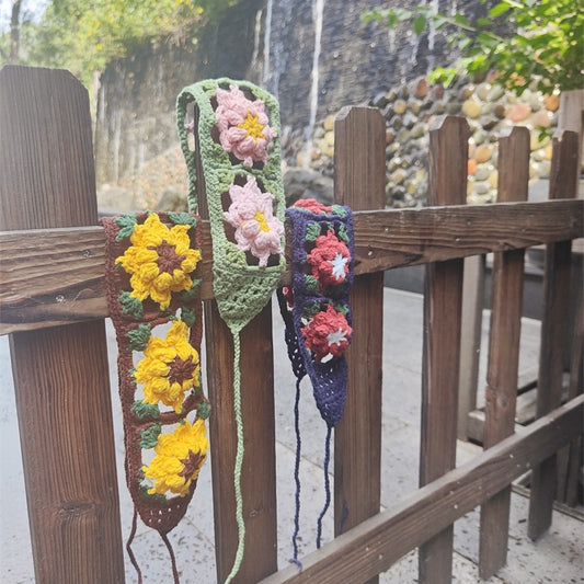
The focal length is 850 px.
[request] Would you say the weathered wood plank at column 251, row 430 is wider than 5 inches?
[reply] no
[request] Would you say the handmade crochet hairband at column 318, row 321 is wider than 4.1 inches?
[reply] no
[request] How far back from the lens is the weathered wood plank at column 251, row 430 in inches? Number only.
[reply] 33
[request] Compute the depth of the handmade crochet hairband at column 318, row 321 in camera coordinates. Give it in inches. Number only.
[reply] 32
[request] What is the true 3D distance from the handmade crochet hairband at column 318, row 321 to the weathered wood plank at column 251, row 430 in inches? Number only.
[reply] 5
